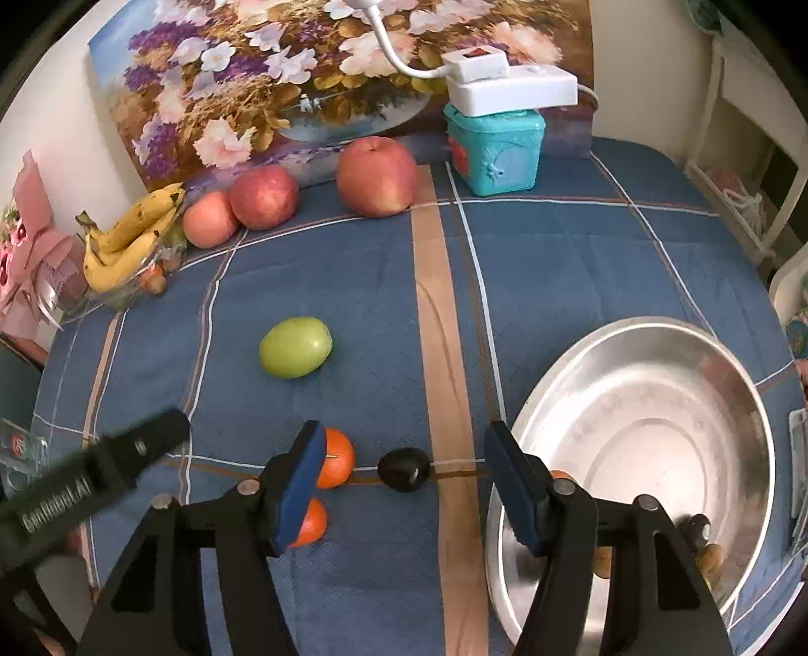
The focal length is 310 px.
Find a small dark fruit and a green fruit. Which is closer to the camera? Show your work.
Small dark fruit: pixel (404, 469), depth ~ 15.3 cm
Green fruit: pixel (296, 347), depth ~ 18.7 cm
Compare the depths: 15.3 < 18.7
Closer to the camera: small dark fruit
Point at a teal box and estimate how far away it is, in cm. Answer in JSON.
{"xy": [495, 151], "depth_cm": 22.0}
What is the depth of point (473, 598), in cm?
12.9
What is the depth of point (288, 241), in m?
0.278
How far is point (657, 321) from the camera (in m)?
0.150
